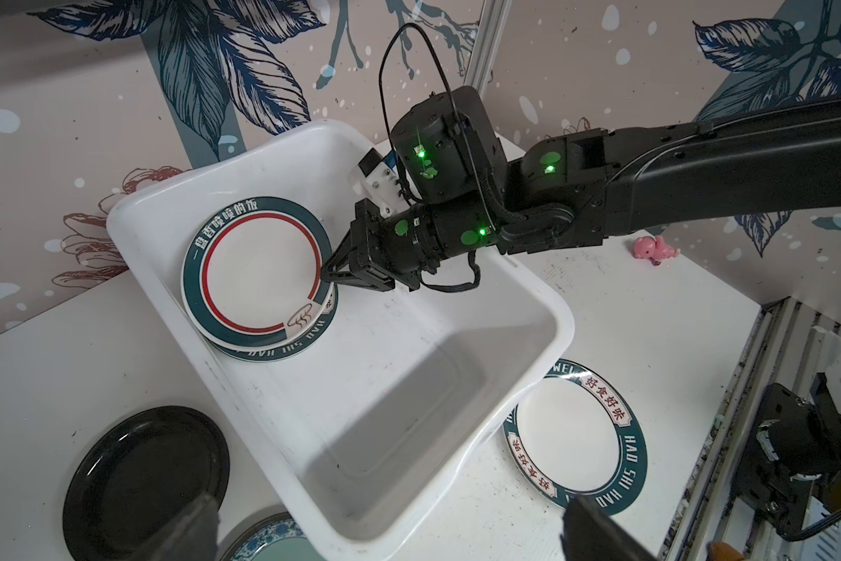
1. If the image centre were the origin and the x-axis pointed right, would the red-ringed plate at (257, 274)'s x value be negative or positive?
Negative.
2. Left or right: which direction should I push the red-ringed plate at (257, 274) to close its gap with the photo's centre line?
Right.
